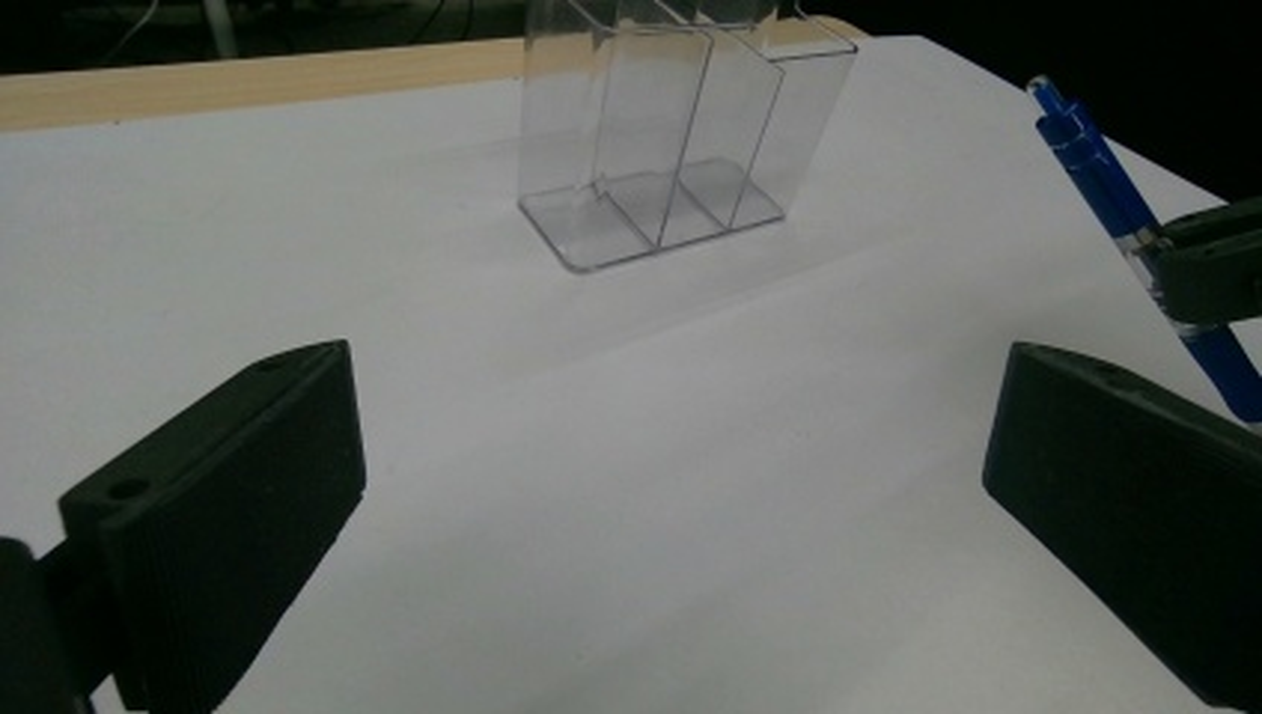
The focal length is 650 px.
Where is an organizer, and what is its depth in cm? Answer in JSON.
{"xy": [668, 135], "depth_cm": 24.4}
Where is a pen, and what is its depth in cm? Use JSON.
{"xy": [1108, 179], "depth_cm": 18.9}
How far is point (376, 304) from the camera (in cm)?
24.5
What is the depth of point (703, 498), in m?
0.211
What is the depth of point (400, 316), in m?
0.243
